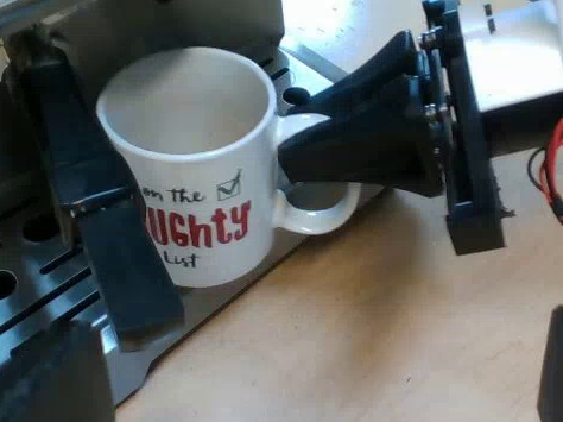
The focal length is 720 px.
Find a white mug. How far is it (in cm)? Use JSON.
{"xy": [193, 123], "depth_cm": 37.4}
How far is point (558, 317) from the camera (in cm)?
11.2
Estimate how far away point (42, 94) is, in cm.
25.5
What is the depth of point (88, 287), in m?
0.37
